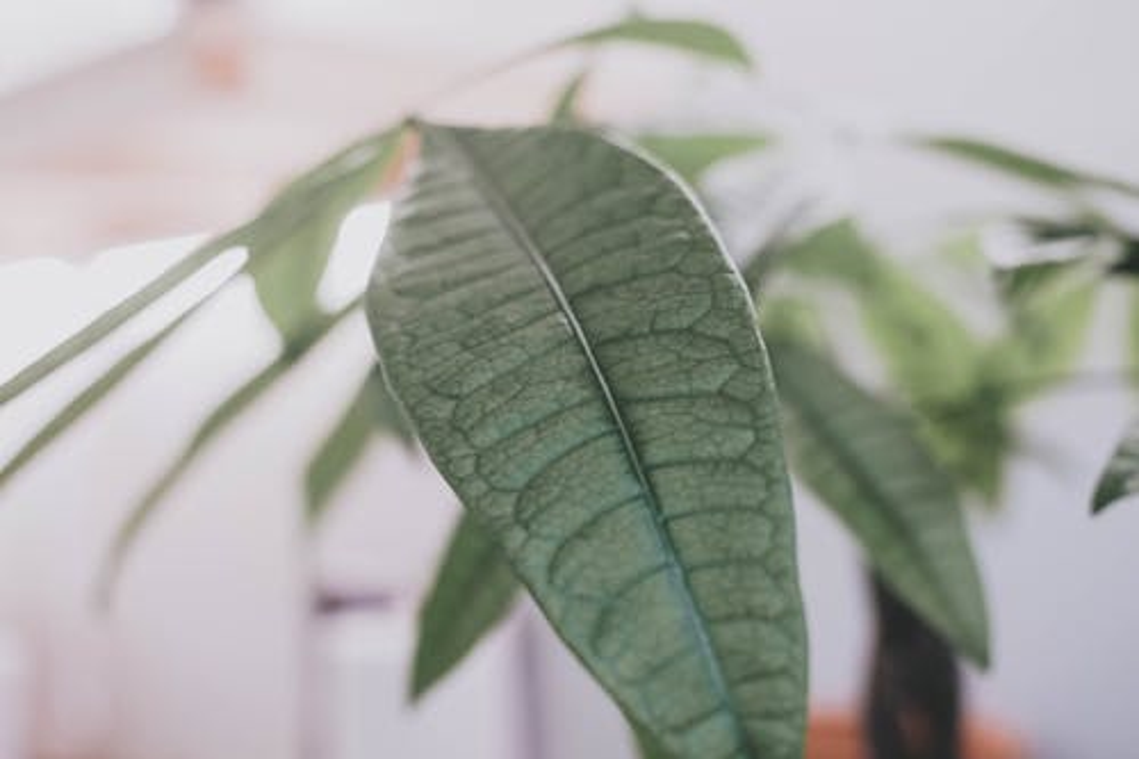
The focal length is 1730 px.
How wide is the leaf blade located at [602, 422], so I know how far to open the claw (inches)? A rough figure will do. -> I'd say 2 in.
